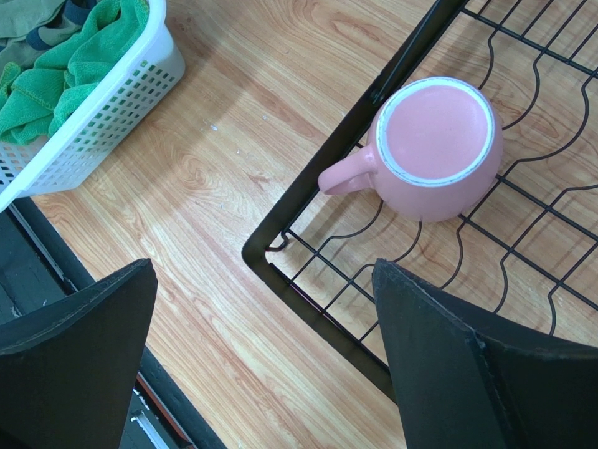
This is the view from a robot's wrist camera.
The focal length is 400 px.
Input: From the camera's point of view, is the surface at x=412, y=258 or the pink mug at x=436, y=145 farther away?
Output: the surface at x=412, y=258
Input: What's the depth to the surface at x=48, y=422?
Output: about 73 mm
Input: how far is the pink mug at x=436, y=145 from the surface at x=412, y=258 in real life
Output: about 138 mm
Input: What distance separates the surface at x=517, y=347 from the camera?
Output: about 71 mm
